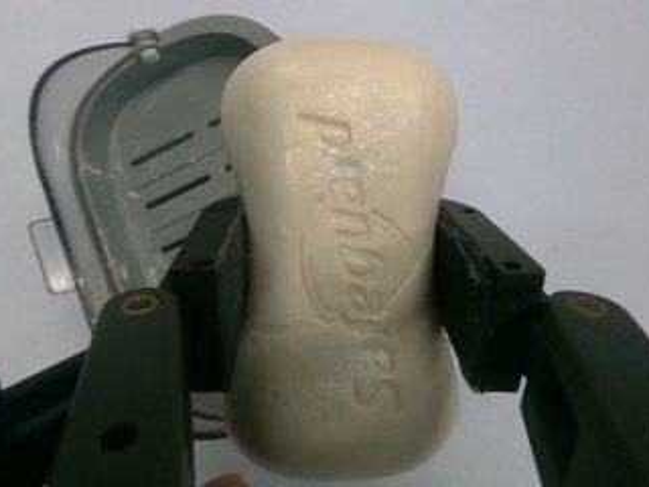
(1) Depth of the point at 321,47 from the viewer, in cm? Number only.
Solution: 8.0
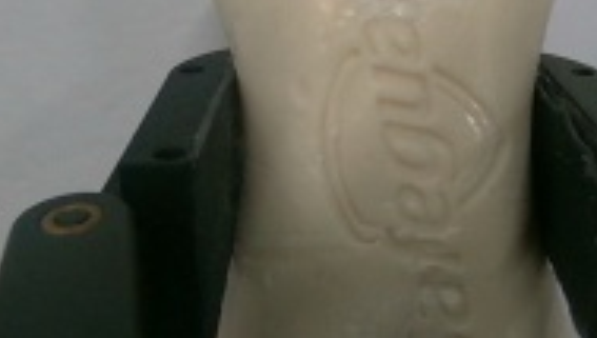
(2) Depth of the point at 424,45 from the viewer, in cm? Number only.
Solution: 7.3
